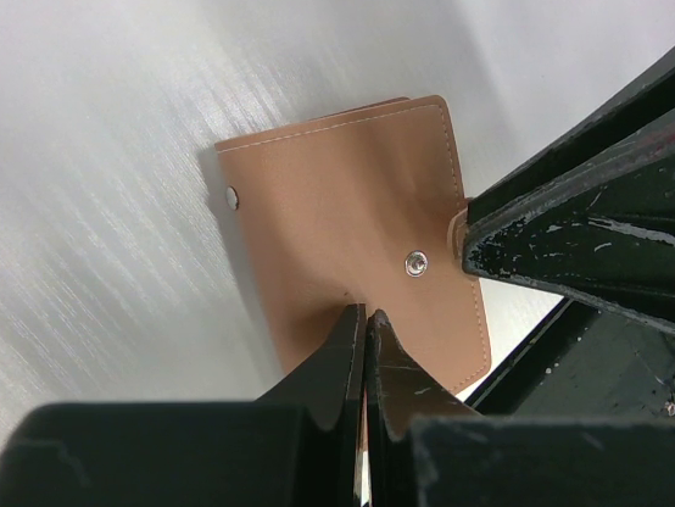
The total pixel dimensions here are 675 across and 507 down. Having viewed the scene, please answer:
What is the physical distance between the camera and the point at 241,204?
0.14 meters

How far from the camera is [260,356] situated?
0.506ft

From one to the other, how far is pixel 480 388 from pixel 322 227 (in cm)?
11.0

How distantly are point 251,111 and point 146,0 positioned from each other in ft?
0.13

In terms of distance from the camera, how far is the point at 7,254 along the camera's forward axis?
12.3 cm

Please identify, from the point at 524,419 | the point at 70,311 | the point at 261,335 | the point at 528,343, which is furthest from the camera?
the point at 528,343

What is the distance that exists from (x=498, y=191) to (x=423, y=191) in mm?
25

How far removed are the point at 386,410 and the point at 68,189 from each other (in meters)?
0.10

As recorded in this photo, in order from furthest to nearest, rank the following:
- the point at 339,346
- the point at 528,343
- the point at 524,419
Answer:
1. the point at 528,343
2. the point at 339,346
3. the point at 524,419

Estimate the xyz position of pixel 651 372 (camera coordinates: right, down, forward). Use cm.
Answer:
(16.6, 6.3, 24.1)

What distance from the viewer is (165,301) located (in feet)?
0.46

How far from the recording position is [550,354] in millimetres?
215

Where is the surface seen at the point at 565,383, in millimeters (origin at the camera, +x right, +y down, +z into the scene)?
(108, 61, 217)

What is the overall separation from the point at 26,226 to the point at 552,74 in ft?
0.66

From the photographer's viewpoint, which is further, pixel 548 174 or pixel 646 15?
pixel 646 15

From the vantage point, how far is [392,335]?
117mm

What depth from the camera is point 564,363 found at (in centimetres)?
21.6

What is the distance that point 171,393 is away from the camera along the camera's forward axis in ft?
0.47

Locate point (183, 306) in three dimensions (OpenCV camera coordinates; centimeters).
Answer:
(-4.5, 1.6, 14.3)

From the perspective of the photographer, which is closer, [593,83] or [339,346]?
[339,346]

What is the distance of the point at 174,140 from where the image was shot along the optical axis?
138 millimetres

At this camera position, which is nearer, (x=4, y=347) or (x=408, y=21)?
(x=4, y=347)

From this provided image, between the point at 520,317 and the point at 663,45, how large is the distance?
16.1 cm
